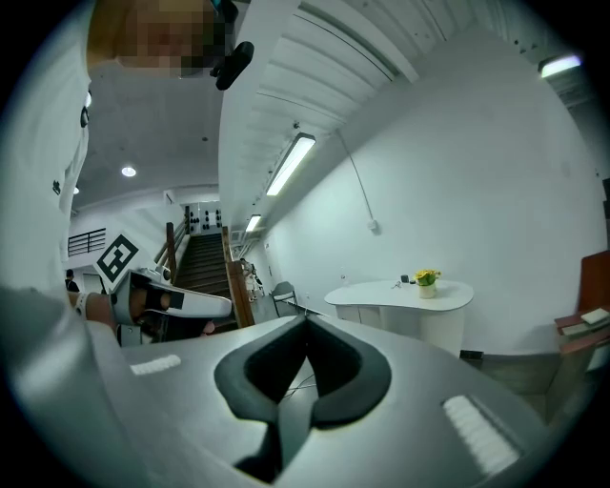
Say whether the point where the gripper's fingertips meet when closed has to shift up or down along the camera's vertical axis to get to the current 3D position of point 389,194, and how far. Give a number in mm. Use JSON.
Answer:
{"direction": "up", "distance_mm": 474}

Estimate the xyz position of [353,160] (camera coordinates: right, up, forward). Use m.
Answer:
(0.543, 0.883, 1.405)

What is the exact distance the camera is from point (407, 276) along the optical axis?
39.82 inches

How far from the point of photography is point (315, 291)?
250.5cm

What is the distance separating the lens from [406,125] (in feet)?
2.77

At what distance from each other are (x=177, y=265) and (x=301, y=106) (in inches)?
164.78

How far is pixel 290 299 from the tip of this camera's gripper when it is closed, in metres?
3.94

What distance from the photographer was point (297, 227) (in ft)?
8.91

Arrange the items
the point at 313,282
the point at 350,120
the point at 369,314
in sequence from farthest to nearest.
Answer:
the point at 313,282, the point at 350,120, the point at 369,314

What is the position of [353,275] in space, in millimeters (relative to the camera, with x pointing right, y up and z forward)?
(605, -397, 1676)

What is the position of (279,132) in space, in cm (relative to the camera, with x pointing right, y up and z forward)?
(-25.1, 122.4, 138.0)

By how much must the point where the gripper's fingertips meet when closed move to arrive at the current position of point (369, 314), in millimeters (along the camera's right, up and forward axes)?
(530, -507, 917)

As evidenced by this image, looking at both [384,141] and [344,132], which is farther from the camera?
[344,132]

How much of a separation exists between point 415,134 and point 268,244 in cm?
434.6

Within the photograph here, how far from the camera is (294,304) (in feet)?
11.71

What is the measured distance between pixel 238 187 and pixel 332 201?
1640mm

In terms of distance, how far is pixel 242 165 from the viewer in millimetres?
1801

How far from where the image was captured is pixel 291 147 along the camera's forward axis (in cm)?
126.9

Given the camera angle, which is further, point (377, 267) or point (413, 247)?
point (377, 267)

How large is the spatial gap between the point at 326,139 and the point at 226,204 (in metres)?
1.97

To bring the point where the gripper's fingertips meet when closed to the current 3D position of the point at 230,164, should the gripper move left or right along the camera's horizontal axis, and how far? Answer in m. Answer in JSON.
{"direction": "left", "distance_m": 0.825}

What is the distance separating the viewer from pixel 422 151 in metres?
0.81

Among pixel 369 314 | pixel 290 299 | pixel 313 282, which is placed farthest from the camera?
pixel 290 299

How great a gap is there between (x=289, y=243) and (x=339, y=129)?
7.588 feet

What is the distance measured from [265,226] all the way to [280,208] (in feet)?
4.70

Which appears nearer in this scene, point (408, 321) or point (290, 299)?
point (408, 321)

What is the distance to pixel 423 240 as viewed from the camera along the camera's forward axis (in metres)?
0.94
